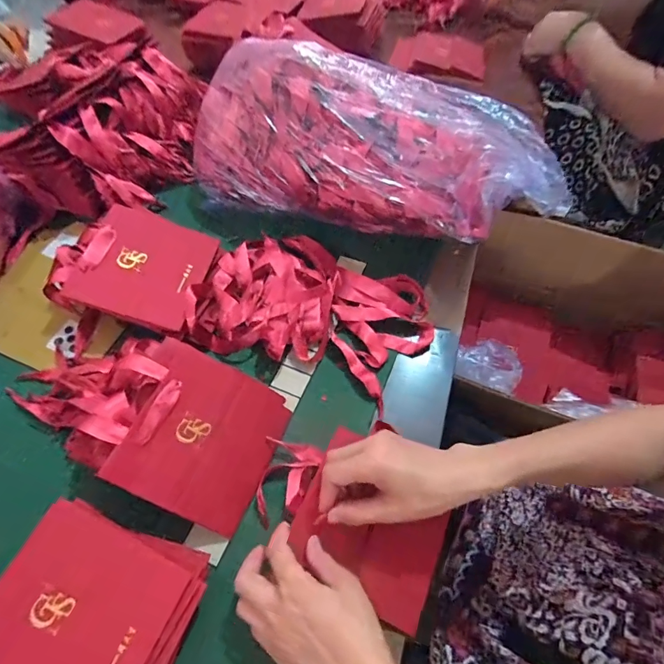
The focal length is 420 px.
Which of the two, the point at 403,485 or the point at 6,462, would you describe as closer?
the point at 403,485

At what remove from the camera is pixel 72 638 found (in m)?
0.323

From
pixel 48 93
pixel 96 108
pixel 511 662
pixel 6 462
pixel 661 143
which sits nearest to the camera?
pixel 511 662

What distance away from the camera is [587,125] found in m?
0.799

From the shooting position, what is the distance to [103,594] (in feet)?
1.108

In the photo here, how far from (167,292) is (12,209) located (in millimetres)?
249

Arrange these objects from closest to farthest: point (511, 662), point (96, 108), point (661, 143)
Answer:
1. point (511, 662)
2. point (96, 108)
3. point (661, 143)

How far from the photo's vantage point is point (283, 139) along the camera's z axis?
0.501m

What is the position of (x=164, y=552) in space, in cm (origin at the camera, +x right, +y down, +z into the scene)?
(-15.0, 19.8, 36.8)

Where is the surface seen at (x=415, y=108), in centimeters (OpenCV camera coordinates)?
(9.8, -26.5, 49.5)

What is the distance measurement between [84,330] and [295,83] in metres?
0.391

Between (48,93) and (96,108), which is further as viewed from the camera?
(48,93)

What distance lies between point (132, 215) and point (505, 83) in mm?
772

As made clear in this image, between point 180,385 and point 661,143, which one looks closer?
point 180,385

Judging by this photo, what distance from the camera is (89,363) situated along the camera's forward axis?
466mm

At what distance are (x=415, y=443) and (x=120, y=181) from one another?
53.0 centimetres

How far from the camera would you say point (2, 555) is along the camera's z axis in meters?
0.473

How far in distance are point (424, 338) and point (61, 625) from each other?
43.7 cm

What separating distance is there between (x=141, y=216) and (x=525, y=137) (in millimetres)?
492

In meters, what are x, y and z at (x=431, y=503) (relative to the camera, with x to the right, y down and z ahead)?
(0.083, 0.143, 0.346)

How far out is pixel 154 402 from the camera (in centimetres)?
38.2

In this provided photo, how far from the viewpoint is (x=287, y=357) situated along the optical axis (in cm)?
50.3

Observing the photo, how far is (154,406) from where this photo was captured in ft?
1.246
